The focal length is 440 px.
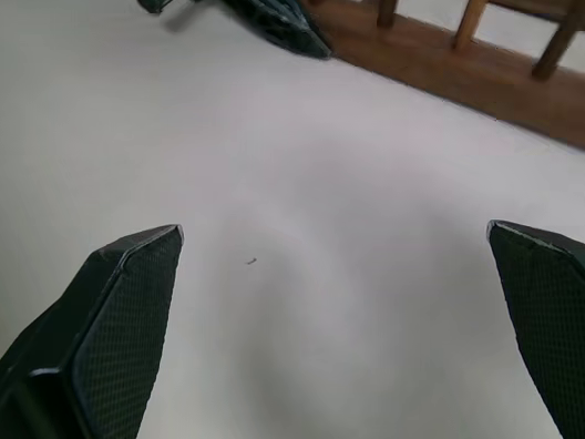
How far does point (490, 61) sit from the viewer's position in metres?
0.187

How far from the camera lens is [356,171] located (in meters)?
0.180

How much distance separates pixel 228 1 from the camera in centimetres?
23.2

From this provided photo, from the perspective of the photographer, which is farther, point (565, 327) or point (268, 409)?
point (268, 409)

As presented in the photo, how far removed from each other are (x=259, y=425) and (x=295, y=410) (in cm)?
1.1

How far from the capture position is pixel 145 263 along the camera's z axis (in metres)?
0.080

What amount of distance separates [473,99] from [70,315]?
0.613 ft

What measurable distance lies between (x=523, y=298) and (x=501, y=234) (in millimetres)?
16

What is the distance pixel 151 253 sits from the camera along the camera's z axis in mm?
83

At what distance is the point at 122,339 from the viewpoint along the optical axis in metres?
0.070

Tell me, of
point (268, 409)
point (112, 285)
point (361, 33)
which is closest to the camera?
point (112, 285)

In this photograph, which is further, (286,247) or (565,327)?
(286,247)

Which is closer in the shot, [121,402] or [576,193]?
[121,402]

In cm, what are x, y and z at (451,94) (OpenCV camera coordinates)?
(7.3, -5.7, 19.8)

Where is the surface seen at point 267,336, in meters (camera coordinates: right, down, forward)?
(-0.008, 0.038, 0.144)

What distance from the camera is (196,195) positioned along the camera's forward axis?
0.562 ft

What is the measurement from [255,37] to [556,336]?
20.1 centimetres

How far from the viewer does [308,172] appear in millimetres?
180

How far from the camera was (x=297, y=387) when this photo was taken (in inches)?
5.38

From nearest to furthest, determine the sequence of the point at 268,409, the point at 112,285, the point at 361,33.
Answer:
the point at 112,285
the point at 268,409
the point at 361,33

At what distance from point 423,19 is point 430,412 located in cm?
20.1

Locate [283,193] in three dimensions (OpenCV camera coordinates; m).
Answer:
(-0.004, -0.010, 0.174)

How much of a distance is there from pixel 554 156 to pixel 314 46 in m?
0.120
